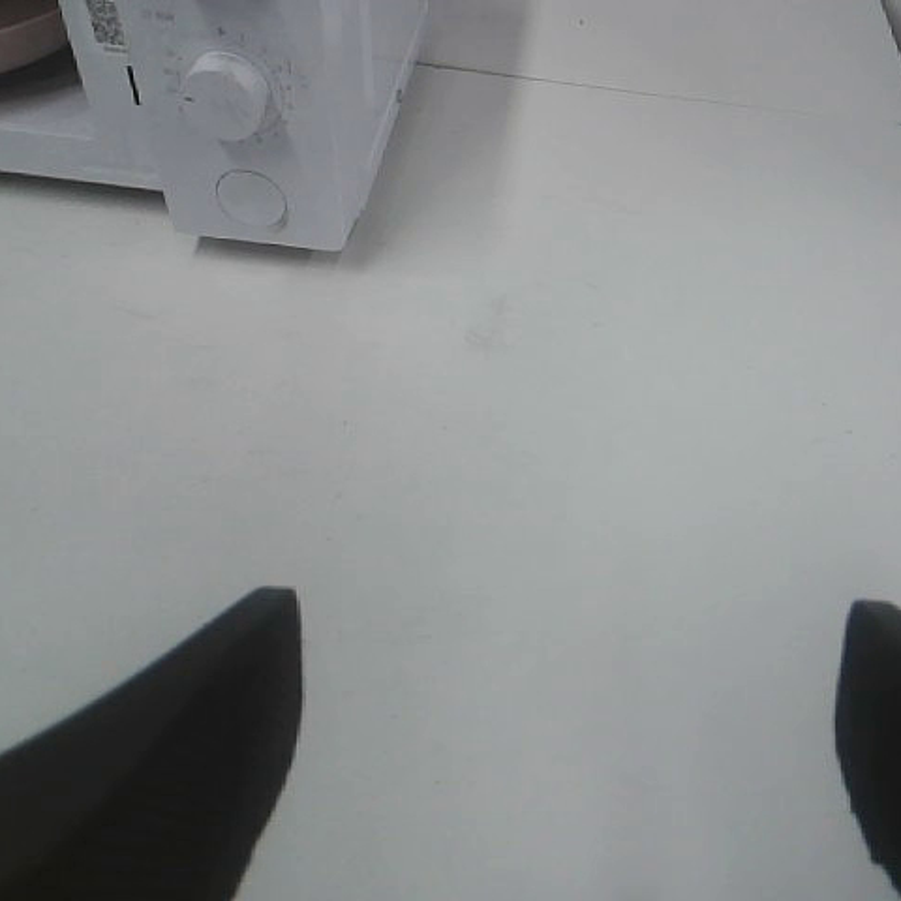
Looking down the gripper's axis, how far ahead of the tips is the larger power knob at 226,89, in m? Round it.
0.36 metres

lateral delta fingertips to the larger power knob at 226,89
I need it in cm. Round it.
15 centimetres left

